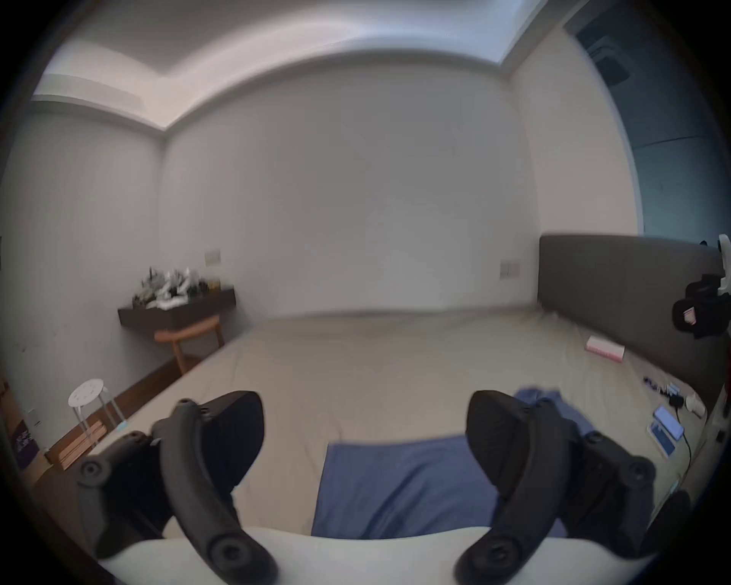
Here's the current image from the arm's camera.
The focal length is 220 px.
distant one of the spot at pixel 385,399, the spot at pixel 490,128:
The spot at pixel 490,128
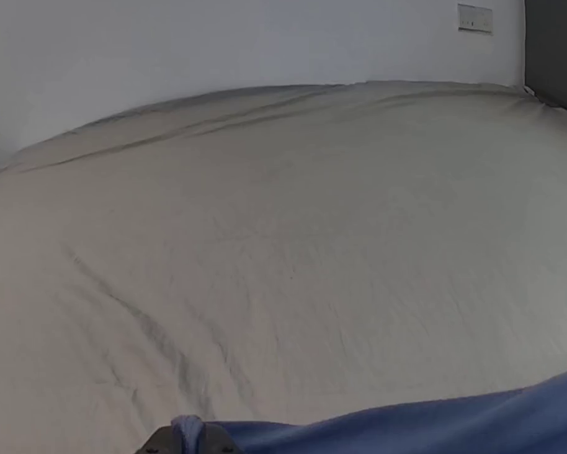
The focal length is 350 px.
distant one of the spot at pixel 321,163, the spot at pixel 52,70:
The spot at pixel 52,70
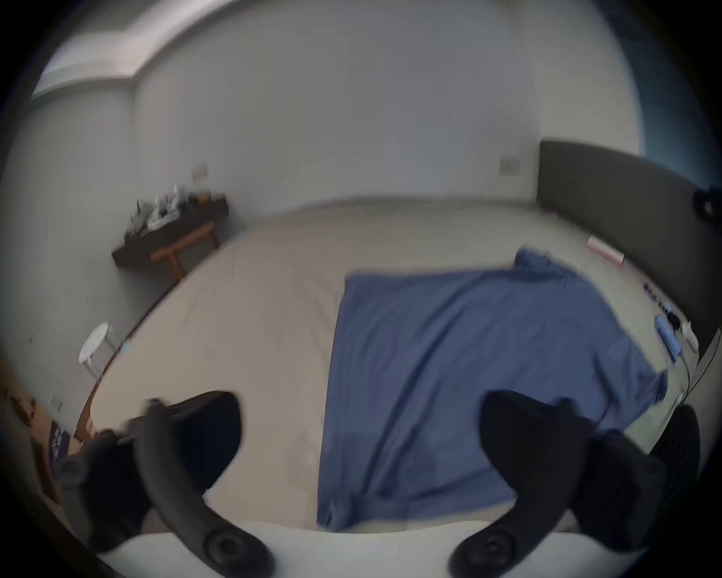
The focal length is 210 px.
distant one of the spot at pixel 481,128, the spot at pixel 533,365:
The spot at pixel 481,128
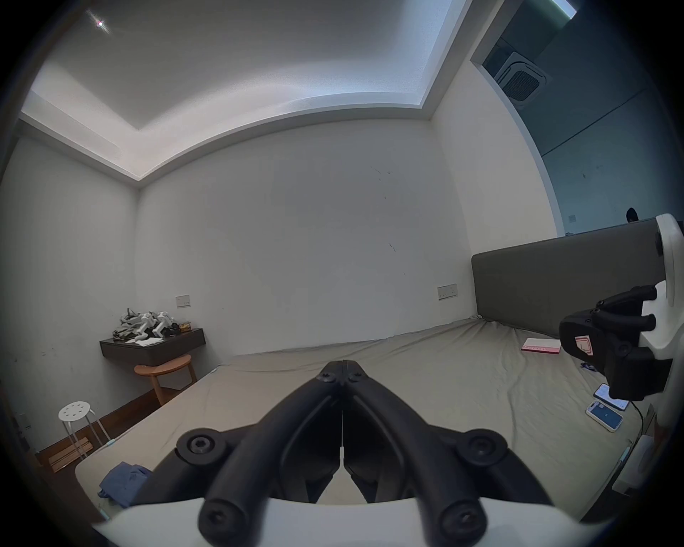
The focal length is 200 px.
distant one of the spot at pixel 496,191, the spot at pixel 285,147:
The spot at pixel 285,147
